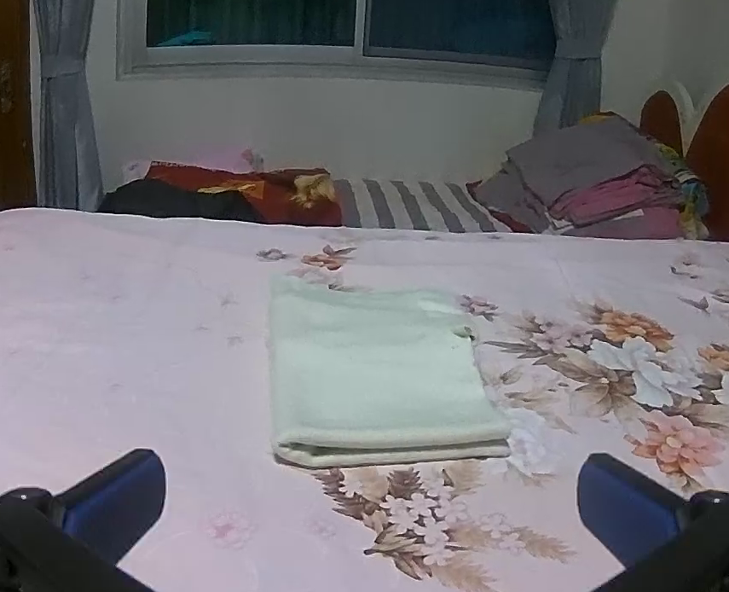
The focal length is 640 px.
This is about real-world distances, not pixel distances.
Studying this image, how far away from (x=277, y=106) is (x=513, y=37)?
947 mm

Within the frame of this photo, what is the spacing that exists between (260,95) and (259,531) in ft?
6.751

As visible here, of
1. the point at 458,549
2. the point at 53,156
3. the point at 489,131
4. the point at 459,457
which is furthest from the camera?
the point at 489,131

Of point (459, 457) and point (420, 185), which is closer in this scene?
point (459, 457)

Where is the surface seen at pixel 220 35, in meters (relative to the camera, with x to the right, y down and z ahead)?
(-0.537, -0.967, 2.178)

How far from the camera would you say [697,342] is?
0.679 meters

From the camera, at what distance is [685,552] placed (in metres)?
0.074

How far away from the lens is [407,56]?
88.94 inches

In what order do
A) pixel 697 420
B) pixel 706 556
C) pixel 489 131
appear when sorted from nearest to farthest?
1. pixel 706 556
2. pixel 697 420
3. pixel 489 131

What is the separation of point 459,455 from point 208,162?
199.5cm

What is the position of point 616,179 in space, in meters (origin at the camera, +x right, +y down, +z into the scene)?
(0.757, -0.354, 1.789)

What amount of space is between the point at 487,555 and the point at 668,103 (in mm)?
2205

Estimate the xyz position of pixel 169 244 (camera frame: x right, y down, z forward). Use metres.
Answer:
(-0.264, -0.070, 0.828)

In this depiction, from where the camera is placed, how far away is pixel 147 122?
219.5 centimetres

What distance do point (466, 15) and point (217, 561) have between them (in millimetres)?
2287

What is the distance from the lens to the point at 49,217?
0.880 m

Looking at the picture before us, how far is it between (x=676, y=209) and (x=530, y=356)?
1.427 m

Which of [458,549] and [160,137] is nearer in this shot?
[458,549]

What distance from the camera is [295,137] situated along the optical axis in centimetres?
229.0

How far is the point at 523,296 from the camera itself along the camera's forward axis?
0.769 m

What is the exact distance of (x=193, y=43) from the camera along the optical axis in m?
2.173

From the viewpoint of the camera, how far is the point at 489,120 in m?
2.338

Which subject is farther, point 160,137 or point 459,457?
point 160,137
